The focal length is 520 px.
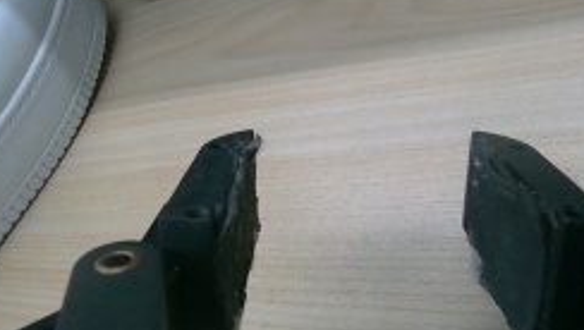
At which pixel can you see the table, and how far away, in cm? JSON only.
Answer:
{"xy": [551, 3], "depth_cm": 13.9}

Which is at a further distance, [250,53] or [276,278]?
[250,53]

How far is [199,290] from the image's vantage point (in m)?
0.076

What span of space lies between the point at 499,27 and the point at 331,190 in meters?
0.067

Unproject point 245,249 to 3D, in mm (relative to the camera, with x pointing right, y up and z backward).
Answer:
(-8, -15, -93)

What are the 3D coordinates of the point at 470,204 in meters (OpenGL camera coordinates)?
(0.034, -0.007, -0.097)

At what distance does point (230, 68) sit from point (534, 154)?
0.457ft

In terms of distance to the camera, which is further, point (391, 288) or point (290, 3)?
point (290, 3)

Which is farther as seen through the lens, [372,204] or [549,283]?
[372,204]

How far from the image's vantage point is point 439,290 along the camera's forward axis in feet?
0.374

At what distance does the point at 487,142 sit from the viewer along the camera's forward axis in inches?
3.58

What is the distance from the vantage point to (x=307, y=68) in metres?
0.179

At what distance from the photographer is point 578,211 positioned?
69 mm

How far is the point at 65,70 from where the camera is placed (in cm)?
23.5

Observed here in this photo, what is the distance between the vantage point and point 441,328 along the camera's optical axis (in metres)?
0.109

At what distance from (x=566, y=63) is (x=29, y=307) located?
0.185 metres

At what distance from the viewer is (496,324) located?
104 mm

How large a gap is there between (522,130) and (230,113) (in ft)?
0.331
